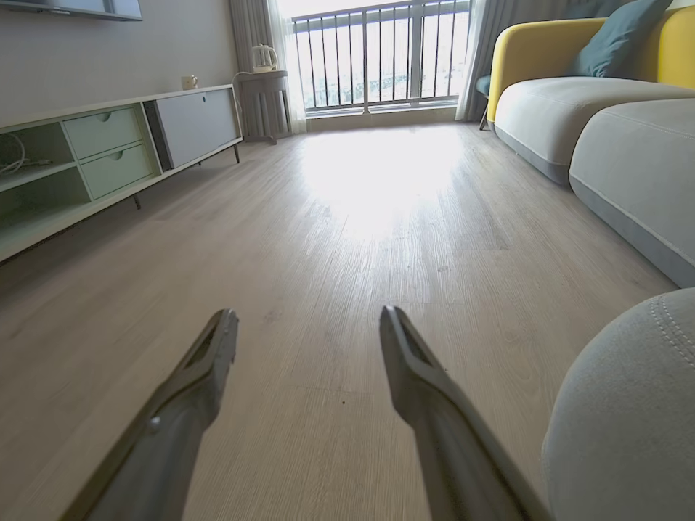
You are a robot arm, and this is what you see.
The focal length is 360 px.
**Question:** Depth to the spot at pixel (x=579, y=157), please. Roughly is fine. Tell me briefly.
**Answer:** 1.3 m.

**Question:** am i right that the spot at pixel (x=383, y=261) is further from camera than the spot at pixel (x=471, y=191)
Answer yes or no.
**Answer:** No

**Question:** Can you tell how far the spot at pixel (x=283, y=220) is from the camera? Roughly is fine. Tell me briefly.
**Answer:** 1.5 m.

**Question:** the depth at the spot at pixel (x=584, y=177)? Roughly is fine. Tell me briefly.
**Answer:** Approximately 1.2 m.

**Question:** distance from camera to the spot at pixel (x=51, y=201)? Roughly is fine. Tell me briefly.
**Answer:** About 1.3 m.

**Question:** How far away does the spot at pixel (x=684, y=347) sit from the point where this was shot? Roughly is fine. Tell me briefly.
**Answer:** About 0.3 m.

